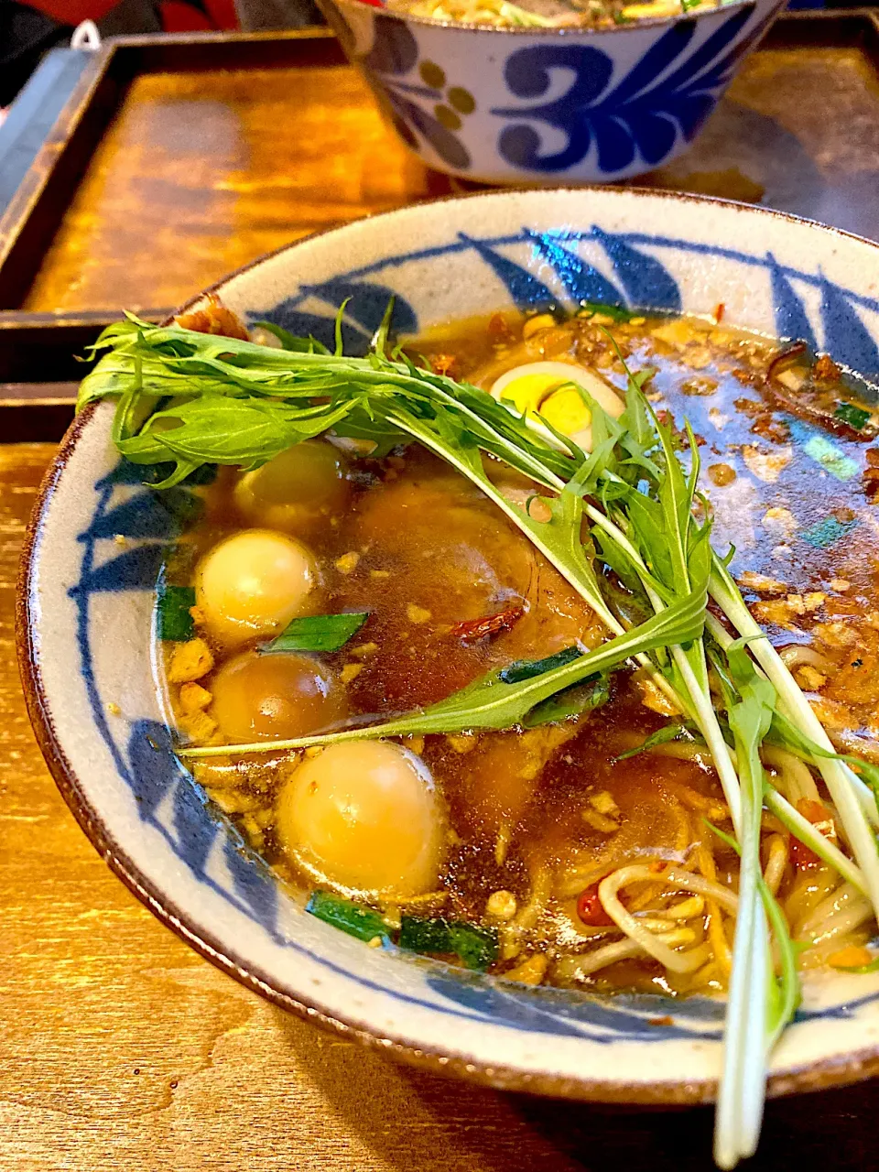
[request] Camera distance of the halved egg with yolk?
[reply] About 303 mm from the camera.
[request] How far does the chopped green chive near (318, 633) lie from the point of view of this shot?
[reply] Around 262 mm.
[request] How far is the chopped green chive near (318, 633) to the halved egg with yolk near (558, 396)?
[reply] They're about 95 mm apart.
